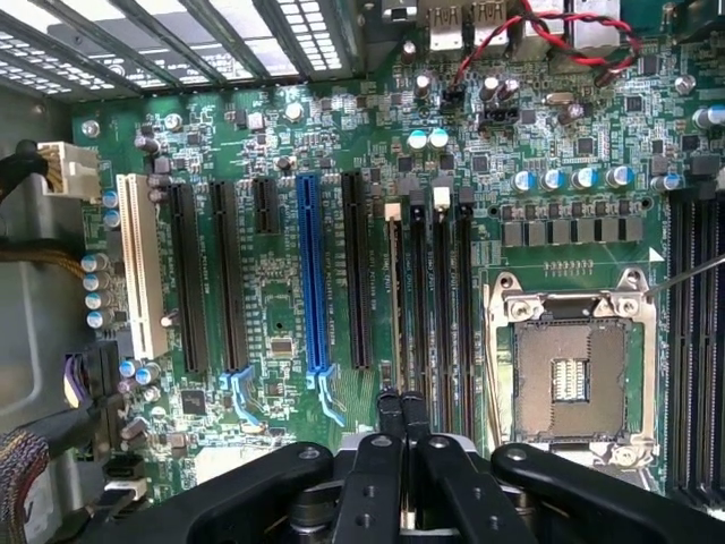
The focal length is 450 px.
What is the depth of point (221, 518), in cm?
8.1
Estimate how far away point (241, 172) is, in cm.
21.0
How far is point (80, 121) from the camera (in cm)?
21.3
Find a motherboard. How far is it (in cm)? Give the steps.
Pixel: (310, 248)
Edges: (86, 271), (667, 260)
Size in the image = √((667 − 86)² + (271 − 260)²) = 581 px
Actual size ≈ 26.9 cm
Distance from the camera = focal length × actual size / size in the image = 450 × 26.9 / 581 = 20.8 cm
